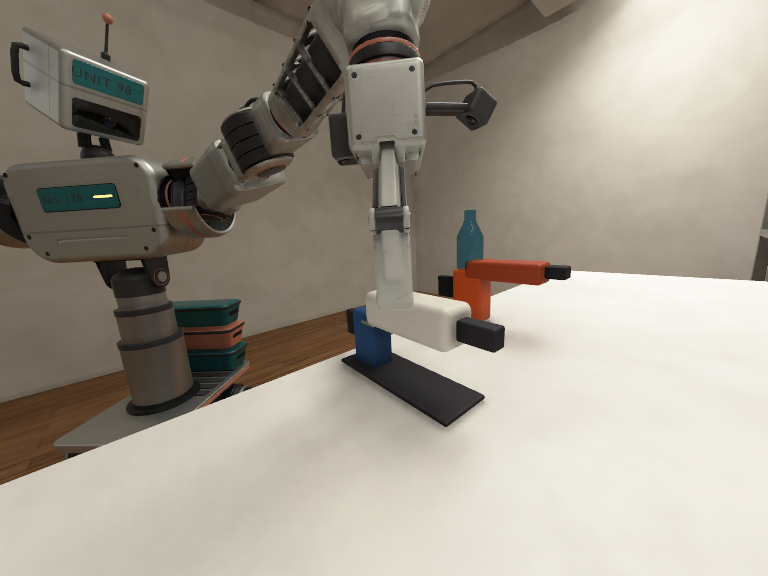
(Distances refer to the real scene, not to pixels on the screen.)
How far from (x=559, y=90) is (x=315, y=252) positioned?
322.0 centimetres

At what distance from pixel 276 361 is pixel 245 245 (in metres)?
1.345

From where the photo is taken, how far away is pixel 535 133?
316.2cm

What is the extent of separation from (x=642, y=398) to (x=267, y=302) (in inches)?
130.97

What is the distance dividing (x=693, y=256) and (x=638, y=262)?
0.358 metres

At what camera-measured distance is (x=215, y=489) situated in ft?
0.773

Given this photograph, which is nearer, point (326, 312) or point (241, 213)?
point (241, 213)

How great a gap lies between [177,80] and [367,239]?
2.525m

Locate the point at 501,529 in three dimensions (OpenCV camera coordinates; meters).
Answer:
(0.081, 0.166, 0.192)

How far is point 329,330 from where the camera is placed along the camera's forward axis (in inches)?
124.34

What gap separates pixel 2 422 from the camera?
1.786 metres

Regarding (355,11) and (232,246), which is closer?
(355,11)

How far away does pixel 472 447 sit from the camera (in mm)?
265

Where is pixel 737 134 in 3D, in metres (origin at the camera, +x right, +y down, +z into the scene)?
(2.722, -1.182, 2.150)

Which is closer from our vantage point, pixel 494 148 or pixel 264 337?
pixel 264 337

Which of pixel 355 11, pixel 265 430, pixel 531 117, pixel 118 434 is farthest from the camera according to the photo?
pixel 531 117

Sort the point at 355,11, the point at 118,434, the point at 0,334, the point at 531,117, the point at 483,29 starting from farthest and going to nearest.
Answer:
1. the point at 483,29
2. the point at 531,117
3. the point at 0,334
4. the point at 118,434
5. the point at 355,11

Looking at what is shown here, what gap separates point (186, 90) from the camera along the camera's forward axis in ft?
8.287

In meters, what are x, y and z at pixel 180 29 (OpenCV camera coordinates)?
(-1.788, -2.271, 2.453)

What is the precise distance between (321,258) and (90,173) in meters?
2.933

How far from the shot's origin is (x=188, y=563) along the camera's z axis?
18.2 centimetres

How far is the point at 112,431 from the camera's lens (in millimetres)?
774

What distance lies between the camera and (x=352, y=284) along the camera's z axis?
156.97 inches
